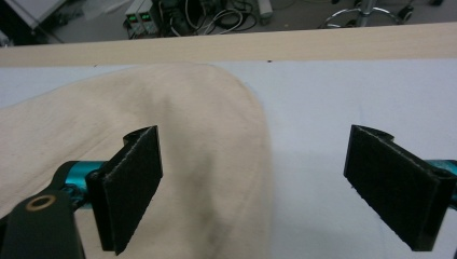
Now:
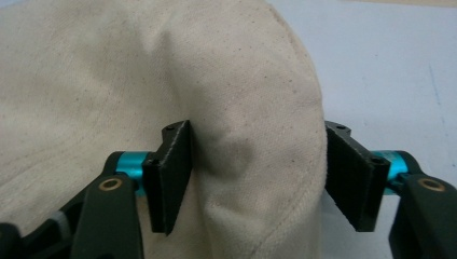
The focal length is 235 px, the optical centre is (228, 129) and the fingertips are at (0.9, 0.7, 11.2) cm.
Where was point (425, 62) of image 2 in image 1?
[357, 101]
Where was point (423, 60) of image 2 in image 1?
[355, 101]
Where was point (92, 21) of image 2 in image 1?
[123, 88]
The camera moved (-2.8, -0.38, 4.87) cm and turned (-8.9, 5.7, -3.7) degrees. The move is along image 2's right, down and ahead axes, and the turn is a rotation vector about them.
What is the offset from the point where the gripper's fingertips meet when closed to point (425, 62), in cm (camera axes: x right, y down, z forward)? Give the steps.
Match in image 1: (357, 101)
Lens distortion: small
Corrected for the turn = (357, 101) rotated by (8.9, -5.7, 3.7) degrees = (334, 73)
Parallax in x = 334 − 425 = -91 px
Pixels from centre = 334 − 228 = 106 px
Depth = (focal length × move right − pixels from centre × move ahead) / parallax = (235 × (-2.8) − 106 × 4.87) / (-91) = (-658 − 516.22) / (-91) = -1174.22 / (-91) = 12.9 cm
Right of the camera = (x − centre x) × depth / focal length = (425 − 228) × 12.9 / 235 = 10.8 cm
Down from the camera = (y − centre y) × depth / focal length = (62 − 129) × 12.9 / 235 = -3.7 cm
Offset = (right, down, depth) − fingertips = (10.8, -3.7, 12.9) − (0.9, 0.7, 11.2) = (9.9, -4.4, 1.7) cm
Would closing now pinch that exact spot? no
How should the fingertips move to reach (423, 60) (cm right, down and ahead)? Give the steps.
Match in image 1: (355, 101)
Lens distortion: small
Corrected for the turn = (355, 101) rotated by (8.9, -5.7, 3.7) degrees = (332, 73)
Parallax in x = 332 − 423 = -91 px
Pixels from centre = 332 − 228 = 104 px
Depth = (focal length × move right − pixels from centre × move ahead) / parallax = (235 × (-2.8) − 104 × 4.87) / (-91) = (-658 − 506.48) / (-91) = -1164.48 / (-91) = 12.8 cm
Right of the camera = (x − centre x) × depth / focal length = (423 − 228) × 12.8 / 235 = 10.6 cm
Down from the camera = (y − centre y) × depth / focal length = (60 − 129) × 12.8 / 235 = -3.8 cm
Offset = (right, down, depth) − fingertips = (10.6, -3.8, 12.8) − (0.9, 0.7, 11.2) = (9.7, -4.5, 1.6) cm
Would closing now pinch that exact spot? no
